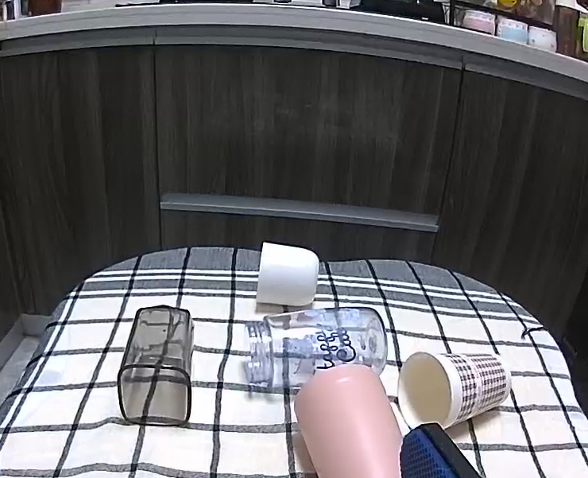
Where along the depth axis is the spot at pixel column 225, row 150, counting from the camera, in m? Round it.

about 0.96 meters

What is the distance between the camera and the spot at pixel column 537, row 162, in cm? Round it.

about 96 centimeters

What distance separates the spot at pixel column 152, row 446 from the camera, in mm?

about 354 millimeters

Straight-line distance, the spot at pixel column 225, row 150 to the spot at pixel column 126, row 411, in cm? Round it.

about 66 centimeters

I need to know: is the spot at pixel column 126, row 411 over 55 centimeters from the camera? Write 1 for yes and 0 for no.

0

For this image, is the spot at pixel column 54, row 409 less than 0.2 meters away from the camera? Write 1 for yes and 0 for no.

0

